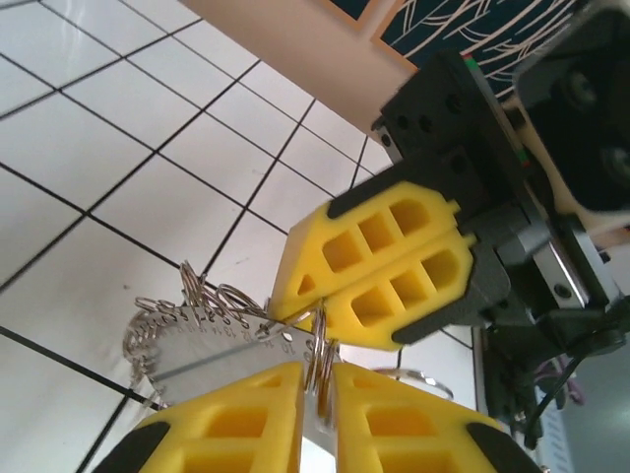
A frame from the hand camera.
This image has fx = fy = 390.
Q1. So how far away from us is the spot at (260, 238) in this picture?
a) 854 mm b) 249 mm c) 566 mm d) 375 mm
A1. d)

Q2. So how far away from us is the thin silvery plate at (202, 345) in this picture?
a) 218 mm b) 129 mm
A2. b)

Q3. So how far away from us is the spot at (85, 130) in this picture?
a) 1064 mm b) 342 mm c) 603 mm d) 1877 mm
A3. b)

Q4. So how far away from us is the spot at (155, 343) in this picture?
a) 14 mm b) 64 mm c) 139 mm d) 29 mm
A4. c)

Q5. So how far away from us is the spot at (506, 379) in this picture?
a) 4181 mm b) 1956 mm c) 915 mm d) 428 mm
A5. d)

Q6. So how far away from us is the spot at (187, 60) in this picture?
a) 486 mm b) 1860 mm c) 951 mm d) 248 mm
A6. a)

